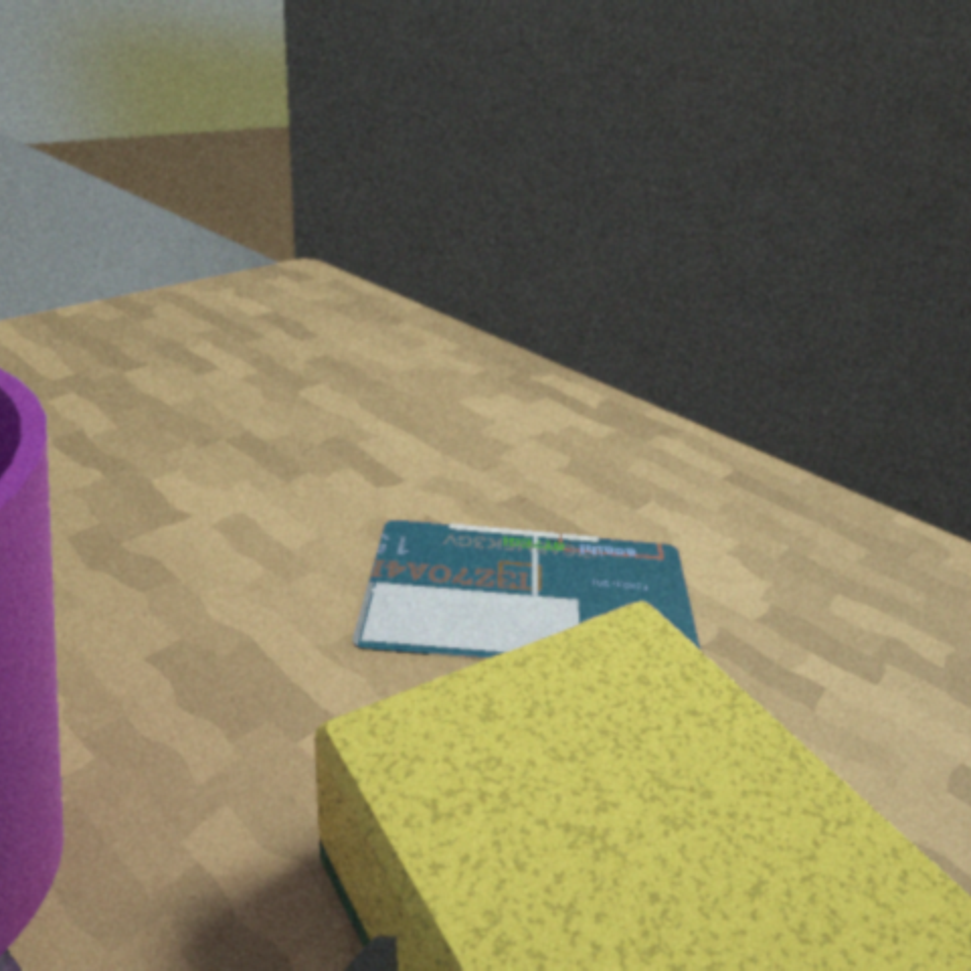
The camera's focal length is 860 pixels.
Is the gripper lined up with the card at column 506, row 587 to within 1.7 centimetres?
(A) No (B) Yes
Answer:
(A)
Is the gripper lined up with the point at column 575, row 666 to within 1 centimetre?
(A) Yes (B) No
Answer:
(B)
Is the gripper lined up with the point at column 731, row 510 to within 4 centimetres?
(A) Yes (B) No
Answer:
(B)
